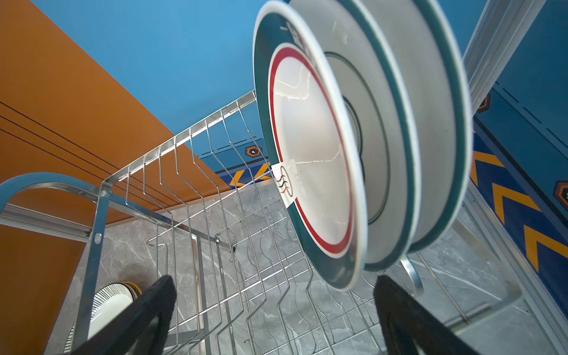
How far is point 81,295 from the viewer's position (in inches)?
7.13

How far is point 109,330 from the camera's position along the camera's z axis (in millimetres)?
65

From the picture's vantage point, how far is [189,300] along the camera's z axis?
494 millimetres

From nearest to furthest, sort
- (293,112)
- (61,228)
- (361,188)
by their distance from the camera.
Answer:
(361,188)
(293,112)
(61,228)

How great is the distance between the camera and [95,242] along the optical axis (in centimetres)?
21.7

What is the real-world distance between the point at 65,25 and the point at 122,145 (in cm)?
23.3

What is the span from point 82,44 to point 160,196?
1.419 ft

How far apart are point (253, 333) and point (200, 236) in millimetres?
222

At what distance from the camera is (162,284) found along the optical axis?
87 millimetres

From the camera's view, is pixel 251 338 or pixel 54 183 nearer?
pixel 54 183

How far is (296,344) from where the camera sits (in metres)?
0.39

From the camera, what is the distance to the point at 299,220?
201 millimetres

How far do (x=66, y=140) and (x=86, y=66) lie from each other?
0.21 meters

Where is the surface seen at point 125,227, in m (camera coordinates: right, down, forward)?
(-0.523, 0.173, 0.683)

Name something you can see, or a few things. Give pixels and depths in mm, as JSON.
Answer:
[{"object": "dish rack", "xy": [97, 236], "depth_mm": 221}]

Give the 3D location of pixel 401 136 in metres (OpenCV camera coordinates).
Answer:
(0.046, -0.013, 0.073)

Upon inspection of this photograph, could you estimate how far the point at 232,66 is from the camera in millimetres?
330

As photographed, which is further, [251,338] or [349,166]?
[251,338]
